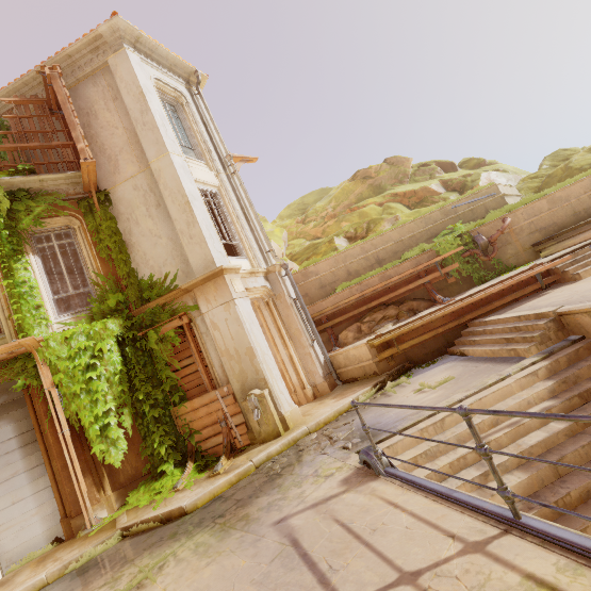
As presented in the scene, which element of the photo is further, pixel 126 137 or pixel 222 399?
pixel 126 137

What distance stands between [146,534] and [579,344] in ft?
28.9

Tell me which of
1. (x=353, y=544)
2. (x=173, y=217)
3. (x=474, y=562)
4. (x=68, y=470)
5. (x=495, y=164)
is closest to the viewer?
(x=474, y=562)

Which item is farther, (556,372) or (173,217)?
(173,217)

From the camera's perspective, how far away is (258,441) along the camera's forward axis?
8.48 m

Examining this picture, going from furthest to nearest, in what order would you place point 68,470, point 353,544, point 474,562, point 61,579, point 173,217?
point 173,217, point 68,470, point 61,579, point 353,544, point 474,562

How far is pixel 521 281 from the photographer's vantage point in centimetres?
1011

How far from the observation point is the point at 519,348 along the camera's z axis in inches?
275

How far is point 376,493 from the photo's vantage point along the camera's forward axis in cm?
437

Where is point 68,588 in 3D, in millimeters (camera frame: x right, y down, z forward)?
(-3701, 4764, 5623)

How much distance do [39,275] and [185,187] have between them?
4.65 meters

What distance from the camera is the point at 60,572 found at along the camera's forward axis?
6.23 metres

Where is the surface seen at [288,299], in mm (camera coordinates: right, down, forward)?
(-255, 126, 11438)

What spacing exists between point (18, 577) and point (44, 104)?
1231 centimetres

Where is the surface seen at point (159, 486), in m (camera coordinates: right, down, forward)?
(-3.24, 4.51, 8.17)

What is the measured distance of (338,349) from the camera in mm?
11643

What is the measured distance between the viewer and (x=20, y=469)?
7801 millimetres

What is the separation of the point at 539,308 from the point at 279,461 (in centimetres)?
672

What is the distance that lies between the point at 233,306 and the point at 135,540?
204 inches

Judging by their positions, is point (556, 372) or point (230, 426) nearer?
point (556, 372)

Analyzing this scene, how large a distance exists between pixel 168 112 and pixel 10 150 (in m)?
4.92

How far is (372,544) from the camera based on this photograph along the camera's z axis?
3491 millimetres

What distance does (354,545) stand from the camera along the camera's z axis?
141 inches
